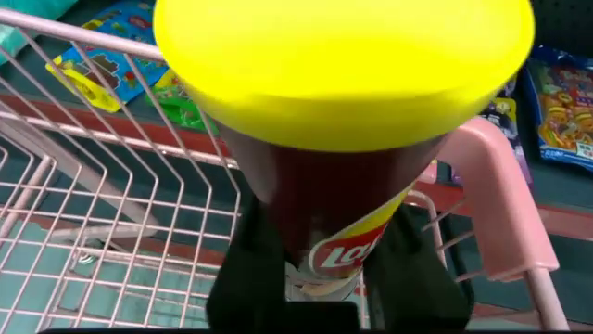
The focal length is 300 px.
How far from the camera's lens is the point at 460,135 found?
15.2 centimetres

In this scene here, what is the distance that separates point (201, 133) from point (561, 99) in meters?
0.515

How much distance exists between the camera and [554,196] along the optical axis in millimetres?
396

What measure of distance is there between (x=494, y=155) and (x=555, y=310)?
0.066 meters

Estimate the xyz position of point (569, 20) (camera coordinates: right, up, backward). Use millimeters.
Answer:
(425, 239, -475)

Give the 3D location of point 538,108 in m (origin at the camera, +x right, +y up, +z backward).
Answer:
(0.346, 0.094, -0.433)

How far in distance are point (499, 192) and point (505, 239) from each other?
2.1 cm

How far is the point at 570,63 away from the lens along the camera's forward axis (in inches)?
19.30

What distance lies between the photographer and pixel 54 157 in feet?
1.061

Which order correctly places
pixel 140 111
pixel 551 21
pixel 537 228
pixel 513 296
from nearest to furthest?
pixel 537 228 → pixel 140 111 → pixel 551 21 → pixel 513 296

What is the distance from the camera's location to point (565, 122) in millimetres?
422

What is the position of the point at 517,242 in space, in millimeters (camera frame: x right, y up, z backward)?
(92, -29, -126)

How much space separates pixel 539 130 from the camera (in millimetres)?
415

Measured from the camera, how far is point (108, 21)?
429 millimetres

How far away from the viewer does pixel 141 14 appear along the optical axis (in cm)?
45.1

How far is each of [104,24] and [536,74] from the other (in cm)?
64.5

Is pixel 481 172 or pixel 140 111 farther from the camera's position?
pixel 140 111

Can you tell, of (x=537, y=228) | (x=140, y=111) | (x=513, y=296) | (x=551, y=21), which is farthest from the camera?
(x=513, y=296)

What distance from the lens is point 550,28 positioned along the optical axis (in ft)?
1.592

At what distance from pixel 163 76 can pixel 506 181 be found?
40.4cm

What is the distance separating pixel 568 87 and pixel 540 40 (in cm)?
10.1

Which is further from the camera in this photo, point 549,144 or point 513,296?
point 513,296

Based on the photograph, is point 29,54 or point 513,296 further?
point 513,296
